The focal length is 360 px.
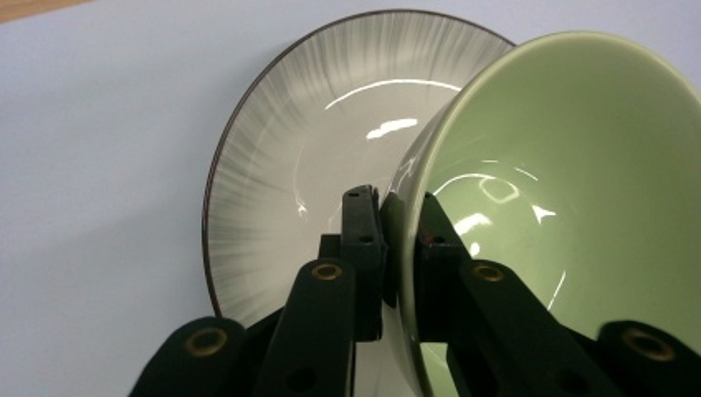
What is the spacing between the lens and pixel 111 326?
0.432 feet

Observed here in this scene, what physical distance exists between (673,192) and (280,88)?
0.13 m

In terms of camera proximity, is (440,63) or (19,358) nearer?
(19,358)

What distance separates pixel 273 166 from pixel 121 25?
9.1 centimetres

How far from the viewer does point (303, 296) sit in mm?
60

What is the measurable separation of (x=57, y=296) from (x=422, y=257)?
0.14m

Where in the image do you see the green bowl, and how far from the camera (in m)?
[562, 207], 0.137 m

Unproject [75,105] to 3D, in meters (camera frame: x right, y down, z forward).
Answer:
(-0.110, -0.038, 0.141)

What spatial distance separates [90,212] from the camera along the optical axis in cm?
13.6

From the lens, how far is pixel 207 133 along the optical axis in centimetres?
15.3

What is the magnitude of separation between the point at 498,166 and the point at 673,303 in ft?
0.22

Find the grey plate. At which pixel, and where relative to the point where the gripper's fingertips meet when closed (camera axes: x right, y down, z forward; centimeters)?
[281,166], offset (-3.8, -1.9, 3.3)

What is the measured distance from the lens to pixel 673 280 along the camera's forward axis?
106mm

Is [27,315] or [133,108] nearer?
[27,315]

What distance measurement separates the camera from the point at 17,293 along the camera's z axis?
0.13 m

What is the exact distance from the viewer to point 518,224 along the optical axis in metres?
0.14

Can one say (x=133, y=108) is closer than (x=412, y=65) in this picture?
Yes

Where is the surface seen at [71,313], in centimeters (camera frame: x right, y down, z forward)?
(-10.2, 4.1, 12.9)

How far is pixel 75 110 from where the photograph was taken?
0.14 m
